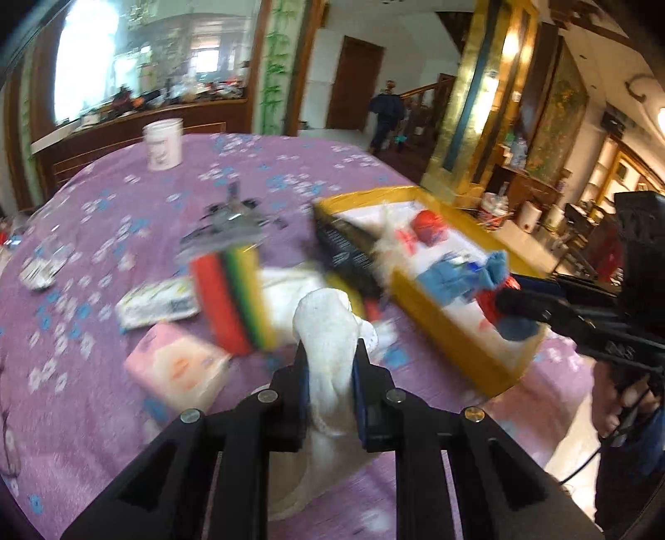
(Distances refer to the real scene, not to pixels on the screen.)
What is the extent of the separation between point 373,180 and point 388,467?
0.53 metres

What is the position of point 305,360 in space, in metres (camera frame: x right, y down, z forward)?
(-0.011, 0.033, 0.101)

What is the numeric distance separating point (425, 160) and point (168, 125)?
9.872 feet

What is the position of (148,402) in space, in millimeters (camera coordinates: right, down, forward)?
(-139, 93, 140)

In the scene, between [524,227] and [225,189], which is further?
[524,227]

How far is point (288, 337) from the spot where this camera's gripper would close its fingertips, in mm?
80

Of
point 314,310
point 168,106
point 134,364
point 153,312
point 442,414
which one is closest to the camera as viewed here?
point 442,414

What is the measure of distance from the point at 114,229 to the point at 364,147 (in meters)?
4.08

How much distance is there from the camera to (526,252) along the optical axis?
7.595 feet

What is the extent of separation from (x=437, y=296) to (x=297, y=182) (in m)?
0.34

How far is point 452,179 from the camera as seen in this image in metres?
1.96

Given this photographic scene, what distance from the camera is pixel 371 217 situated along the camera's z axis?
39.5 centimetres

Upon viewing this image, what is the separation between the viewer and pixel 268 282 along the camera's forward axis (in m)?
0.20

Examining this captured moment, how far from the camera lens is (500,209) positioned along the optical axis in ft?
6.60

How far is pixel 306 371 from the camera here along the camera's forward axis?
96 millimetres

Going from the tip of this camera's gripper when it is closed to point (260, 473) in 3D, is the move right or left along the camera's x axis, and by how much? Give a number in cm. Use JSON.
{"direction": "left", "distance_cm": 1.7}

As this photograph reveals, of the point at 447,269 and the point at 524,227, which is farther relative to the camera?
the point at 524,227

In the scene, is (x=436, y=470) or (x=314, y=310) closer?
(x=436, y=470)

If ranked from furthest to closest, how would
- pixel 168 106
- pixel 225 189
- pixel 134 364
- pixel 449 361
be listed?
1. pixel 168 106
2. pixel 225 189
3. pixel 449 361
4. pixel 134 364

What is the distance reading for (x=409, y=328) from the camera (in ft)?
0.80

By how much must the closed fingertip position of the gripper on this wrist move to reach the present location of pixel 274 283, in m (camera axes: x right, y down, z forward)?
(-0.045, -0.032, 0.067)

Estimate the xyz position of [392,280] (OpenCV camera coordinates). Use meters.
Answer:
(0.063, 0.001, 0.258)

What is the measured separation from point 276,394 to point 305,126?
4.93m

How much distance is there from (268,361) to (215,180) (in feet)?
1.25

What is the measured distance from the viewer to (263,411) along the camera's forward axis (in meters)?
0.07

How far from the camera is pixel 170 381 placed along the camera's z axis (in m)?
0.14

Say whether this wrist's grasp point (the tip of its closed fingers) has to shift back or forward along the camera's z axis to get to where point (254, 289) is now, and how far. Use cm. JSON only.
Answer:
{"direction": "forward", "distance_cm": 3.7}
